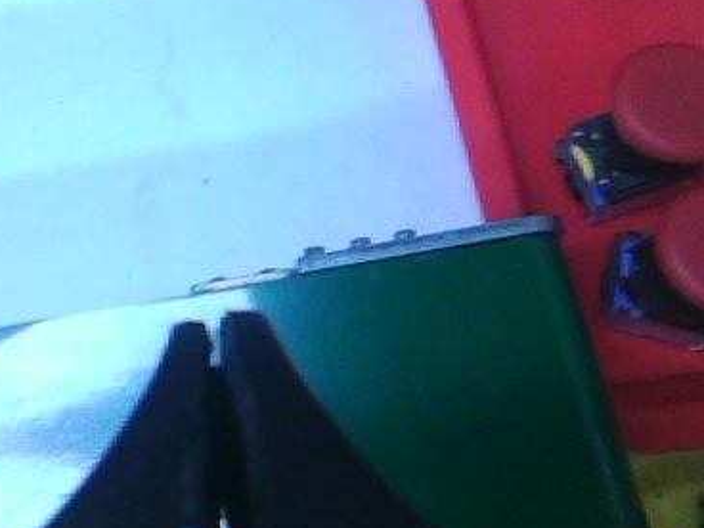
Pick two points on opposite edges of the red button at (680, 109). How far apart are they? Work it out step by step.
Real size: about 3.5 cm
Endpoints: (680, 44), (680, 161)
Size in the image = 161 - 44 = 117 px
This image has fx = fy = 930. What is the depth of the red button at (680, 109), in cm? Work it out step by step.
Distance = focal length * real size / size in the image = 930 * 3.5 / 117 = 27.8 cm
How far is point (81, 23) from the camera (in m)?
0.393
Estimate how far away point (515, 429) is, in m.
0.254
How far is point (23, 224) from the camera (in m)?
0.363
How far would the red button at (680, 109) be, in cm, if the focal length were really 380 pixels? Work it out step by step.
Distance = focal length * real size / size in the image = 380 * 3.5 / 117 = 11.4 cm
